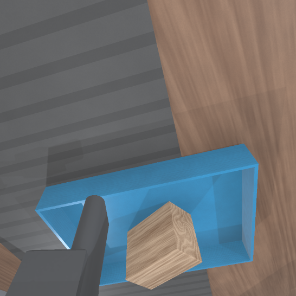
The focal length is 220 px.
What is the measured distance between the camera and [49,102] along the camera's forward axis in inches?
7.19

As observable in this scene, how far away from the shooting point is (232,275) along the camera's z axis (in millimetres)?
373

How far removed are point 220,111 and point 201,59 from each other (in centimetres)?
5.0

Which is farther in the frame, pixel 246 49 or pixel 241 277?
pixel 241 277

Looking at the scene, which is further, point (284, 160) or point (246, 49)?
point (284, 160)

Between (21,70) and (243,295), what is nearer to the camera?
(21,70)

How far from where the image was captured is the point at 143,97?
0.184m

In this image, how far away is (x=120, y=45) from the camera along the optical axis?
16.1 cm

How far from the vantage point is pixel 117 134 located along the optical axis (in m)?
0.203

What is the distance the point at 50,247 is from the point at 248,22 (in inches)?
13.30

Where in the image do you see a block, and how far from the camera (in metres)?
(161, 247), 0.220 metres

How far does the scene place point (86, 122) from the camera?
19.5 centimetres

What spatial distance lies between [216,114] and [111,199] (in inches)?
5.67

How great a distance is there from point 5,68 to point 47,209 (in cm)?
12.8

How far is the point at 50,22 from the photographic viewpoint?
150 mm

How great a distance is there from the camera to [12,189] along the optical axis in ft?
0.776

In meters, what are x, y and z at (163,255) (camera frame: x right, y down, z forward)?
(0.014, 0.104, 0.213)

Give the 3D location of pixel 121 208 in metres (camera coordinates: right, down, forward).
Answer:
(-0.031, 0.071, 0.257)

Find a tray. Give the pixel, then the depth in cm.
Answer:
(202, 198), 25.3 cm
